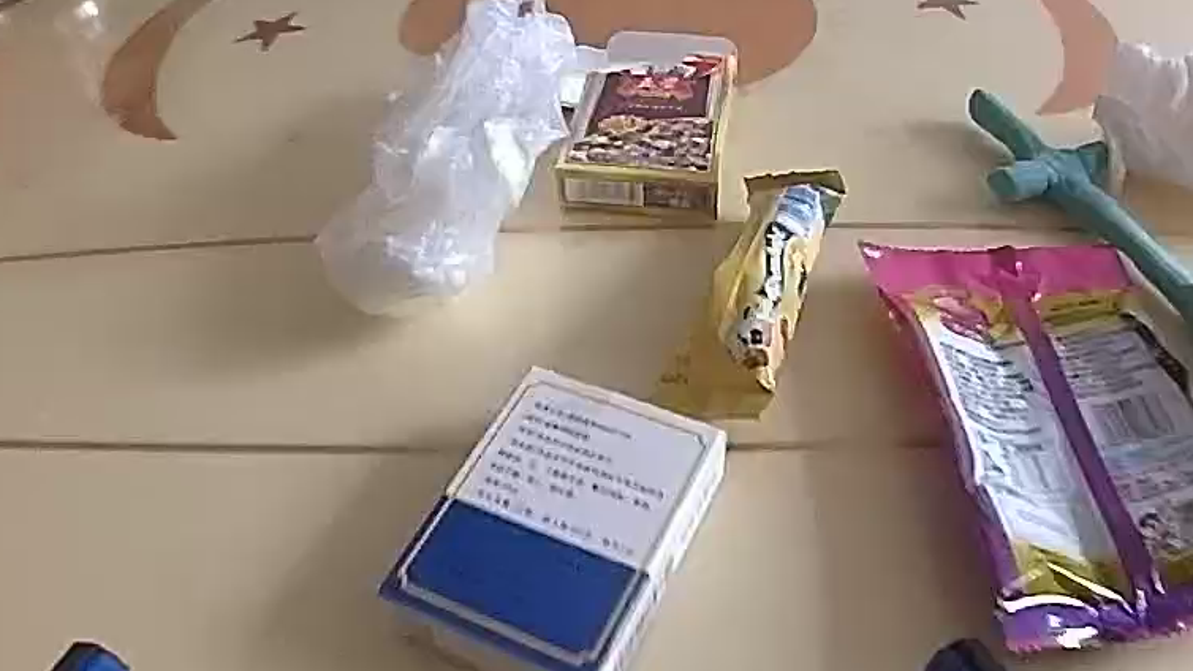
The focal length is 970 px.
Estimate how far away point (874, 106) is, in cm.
39.6
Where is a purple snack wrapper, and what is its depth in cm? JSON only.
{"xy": [1075, 442], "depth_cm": 26.5}
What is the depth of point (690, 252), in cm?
34.3
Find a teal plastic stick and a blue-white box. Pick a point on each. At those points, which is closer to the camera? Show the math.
Teal plastic stick: at (1090, 197), depth ~ 32.5 cm
Blue-white box: at (556, 540), depth ~ 24.5 cm
Depths: 24.5 < 32.5
Closer to the camera: blue-white box
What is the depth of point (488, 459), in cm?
26.4
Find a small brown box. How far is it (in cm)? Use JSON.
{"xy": [647, 125], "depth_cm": 36.2}
